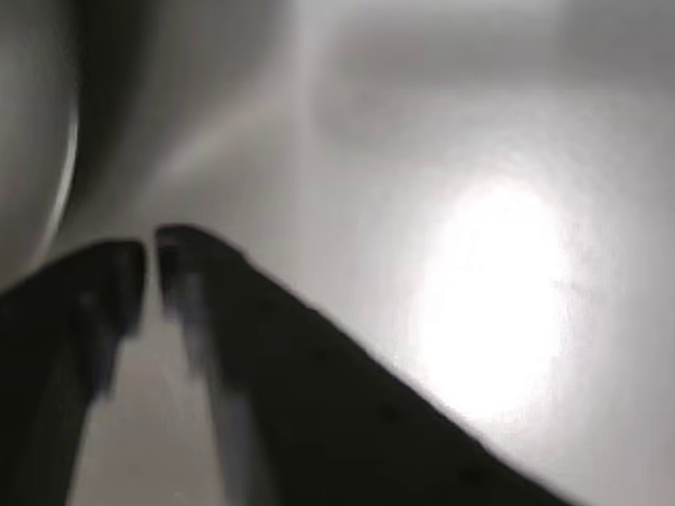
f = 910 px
Of point (x=513, y=173) and point (x=228, y=180), the one in front from the camera's view is point (x=513, y=173).
Of point (x=151, y=55) and point (x=3, y=17), the one in front from the camera's view is point (x=3, y=17).
Looking through the camera, point (x=653, y=140) is about 0.122 meters away.
The direct distance between point (x=228, y=180) and point (x=653, y=140) works out to 0.079 meters.
